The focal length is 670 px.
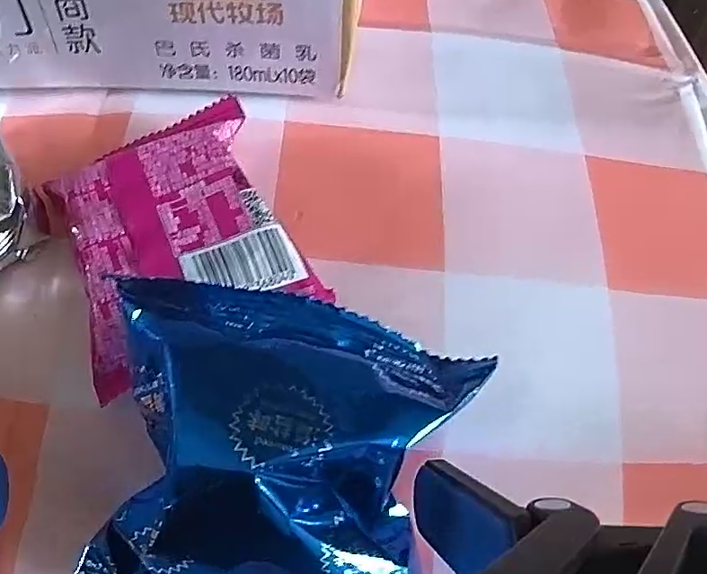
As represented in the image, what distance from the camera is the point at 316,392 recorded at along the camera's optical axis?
12.7cm

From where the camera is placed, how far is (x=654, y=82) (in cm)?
25.8

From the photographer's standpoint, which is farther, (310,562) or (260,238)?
(260,238)

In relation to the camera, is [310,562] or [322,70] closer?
[310,562]

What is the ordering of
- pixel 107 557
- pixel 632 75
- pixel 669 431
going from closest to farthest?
pixel 107 557, pixel 669 431, pixel 632 75

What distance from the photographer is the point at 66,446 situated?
16.9cm

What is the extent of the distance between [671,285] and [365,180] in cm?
11.0

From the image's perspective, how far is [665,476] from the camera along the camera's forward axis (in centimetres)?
17.8

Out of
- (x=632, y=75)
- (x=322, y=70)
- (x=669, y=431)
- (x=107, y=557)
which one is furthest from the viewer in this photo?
(x=632, y=75)

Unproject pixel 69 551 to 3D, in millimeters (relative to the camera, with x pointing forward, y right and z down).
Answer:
(156, -73, 71)

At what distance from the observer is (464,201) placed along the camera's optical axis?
21.8cm

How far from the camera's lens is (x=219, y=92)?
231mm

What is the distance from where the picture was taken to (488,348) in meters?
0.194

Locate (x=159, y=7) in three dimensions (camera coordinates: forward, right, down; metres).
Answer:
(0.194, -0.058, -0.090)

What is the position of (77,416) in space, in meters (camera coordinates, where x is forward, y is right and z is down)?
(0.173, -0.076, 0.036)

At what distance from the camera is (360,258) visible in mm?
205

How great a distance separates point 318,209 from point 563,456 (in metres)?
0.106

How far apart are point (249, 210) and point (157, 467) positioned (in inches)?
3.01

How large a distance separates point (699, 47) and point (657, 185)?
0.679ft

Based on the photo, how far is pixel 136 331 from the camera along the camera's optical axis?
128 millimetres

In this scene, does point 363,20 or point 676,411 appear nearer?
point 676,411

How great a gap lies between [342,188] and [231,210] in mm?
44

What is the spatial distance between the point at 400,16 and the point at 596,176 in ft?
0.339
